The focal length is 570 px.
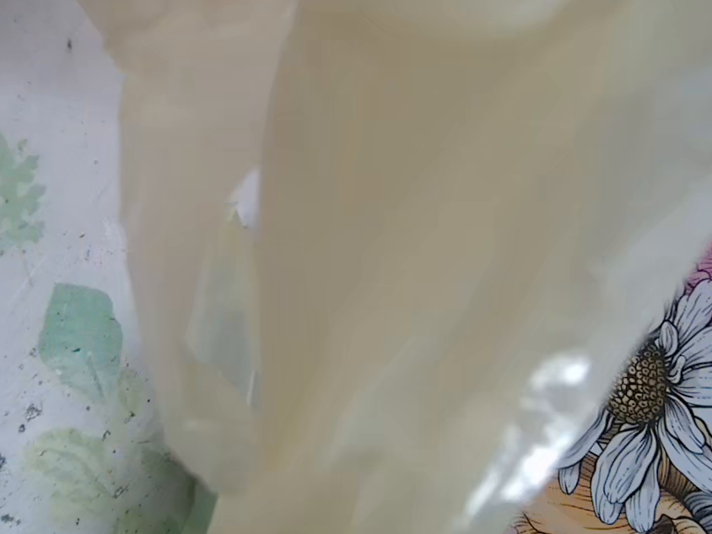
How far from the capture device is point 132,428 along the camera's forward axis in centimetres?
23.7

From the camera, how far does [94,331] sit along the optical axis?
8.10 inches

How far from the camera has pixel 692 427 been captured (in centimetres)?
72.0

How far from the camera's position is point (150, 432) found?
0.812ft

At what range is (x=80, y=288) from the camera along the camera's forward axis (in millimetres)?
195

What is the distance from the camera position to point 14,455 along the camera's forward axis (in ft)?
0.635

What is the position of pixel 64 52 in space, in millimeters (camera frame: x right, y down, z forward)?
(-91, -62, 163)

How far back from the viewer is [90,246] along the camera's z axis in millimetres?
193

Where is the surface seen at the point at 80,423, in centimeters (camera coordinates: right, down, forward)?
(-10.8, 5.7, 21.4)

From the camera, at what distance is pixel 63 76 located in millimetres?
165

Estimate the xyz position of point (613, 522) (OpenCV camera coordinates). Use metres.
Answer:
(0.307, 0.288, 0.762)

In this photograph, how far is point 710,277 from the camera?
710 millimetres
